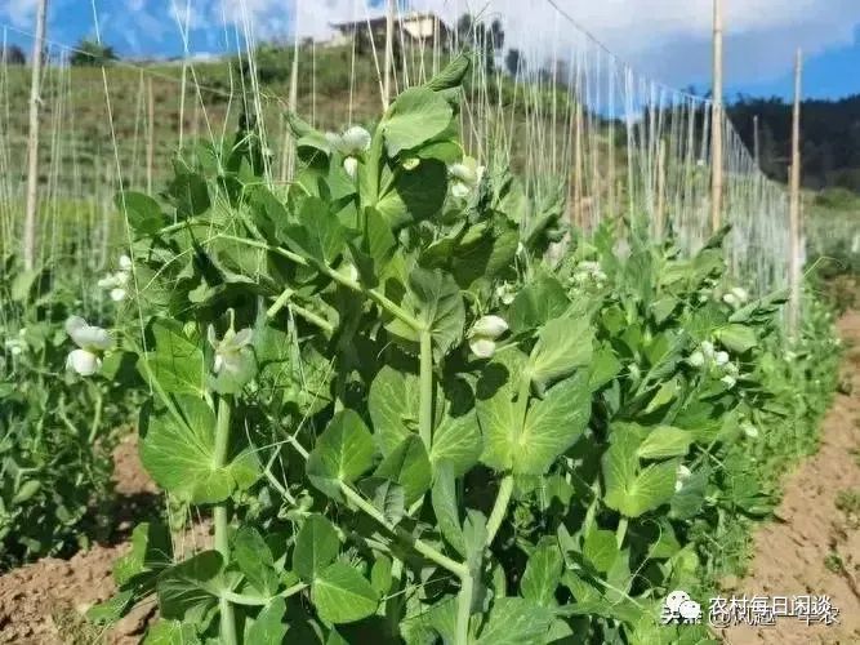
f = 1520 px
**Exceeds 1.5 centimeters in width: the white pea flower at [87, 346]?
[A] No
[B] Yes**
B

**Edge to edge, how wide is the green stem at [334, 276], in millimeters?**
5 millimeters

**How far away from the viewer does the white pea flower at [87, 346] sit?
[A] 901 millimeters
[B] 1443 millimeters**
A

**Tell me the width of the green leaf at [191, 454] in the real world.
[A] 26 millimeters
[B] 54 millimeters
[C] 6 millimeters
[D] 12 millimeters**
B

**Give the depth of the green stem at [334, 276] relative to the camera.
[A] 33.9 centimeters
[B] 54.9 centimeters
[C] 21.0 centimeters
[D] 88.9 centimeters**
D

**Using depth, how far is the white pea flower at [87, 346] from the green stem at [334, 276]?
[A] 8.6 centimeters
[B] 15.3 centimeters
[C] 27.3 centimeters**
B

